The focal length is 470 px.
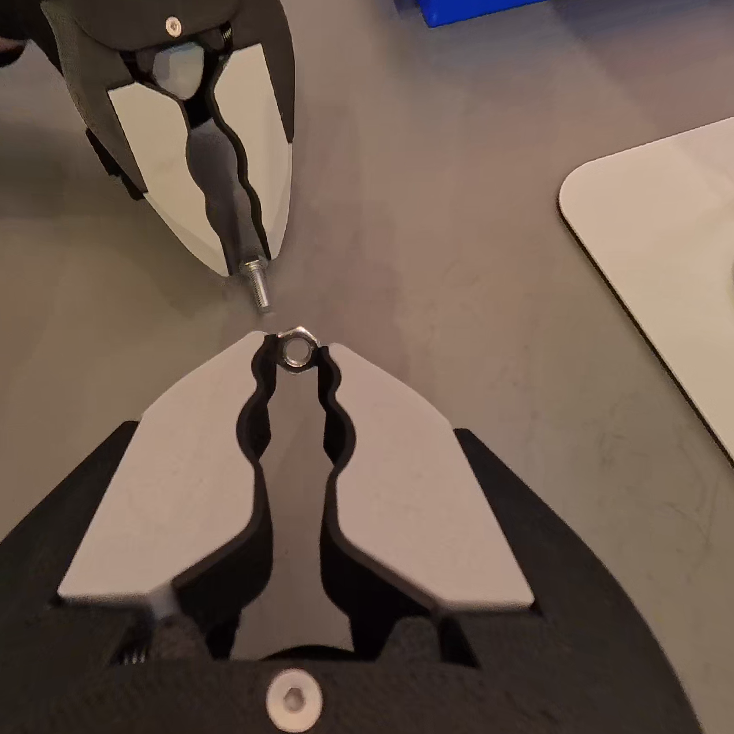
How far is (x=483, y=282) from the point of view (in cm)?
25.1

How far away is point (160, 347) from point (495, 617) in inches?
8.59

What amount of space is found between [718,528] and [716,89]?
0.248m

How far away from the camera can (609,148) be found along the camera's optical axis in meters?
0.288

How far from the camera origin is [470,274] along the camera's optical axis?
0.831 feet

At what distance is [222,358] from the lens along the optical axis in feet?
0.368

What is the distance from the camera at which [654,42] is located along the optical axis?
323mm

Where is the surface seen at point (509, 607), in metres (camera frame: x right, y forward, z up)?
(0.018, 0.067, -0.033)

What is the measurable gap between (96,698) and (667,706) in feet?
0.212

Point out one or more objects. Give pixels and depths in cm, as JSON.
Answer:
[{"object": "bolt", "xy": [257, 285], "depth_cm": 24.2}, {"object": "silver nut", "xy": [294, 352], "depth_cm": 14.4}, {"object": "white base plate", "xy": [669, 240], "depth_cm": 25.6}]

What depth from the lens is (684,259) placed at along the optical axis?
25.1 centimetres

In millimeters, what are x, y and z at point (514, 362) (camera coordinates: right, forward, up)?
(65, 232, 1)

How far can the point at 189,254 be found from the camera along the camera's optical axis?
10.29 inches

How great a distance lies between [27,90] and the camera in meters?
0.328

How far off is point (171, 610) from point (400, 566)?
1.30 inches
